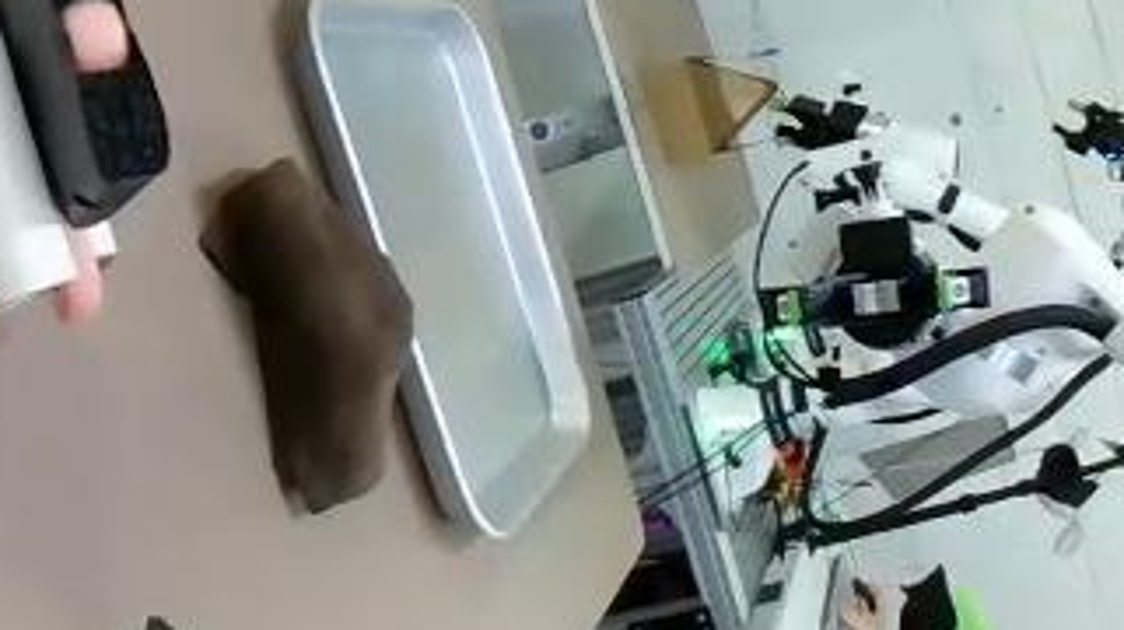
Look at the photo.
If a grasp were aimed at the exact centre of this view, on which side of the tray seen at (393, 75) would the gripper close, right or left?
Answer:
right
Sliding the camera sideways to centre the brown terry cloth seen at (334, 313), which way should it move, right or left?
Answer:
left
